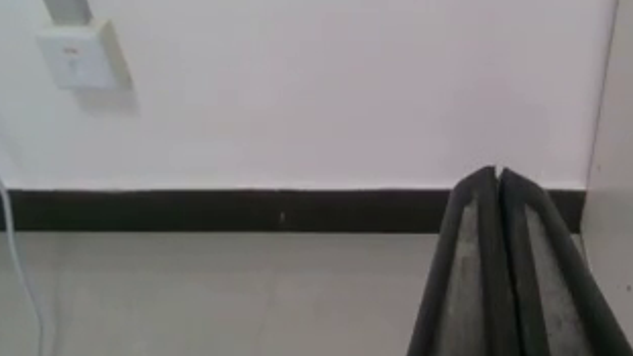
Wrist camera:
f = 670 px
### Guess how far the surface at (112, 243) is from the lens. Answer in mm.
856 millimetres.

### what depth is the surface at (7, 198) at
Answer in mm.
832 millimetres from the camera.

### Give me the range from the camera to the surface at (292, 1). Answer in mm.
Roughly 658 millimetres.

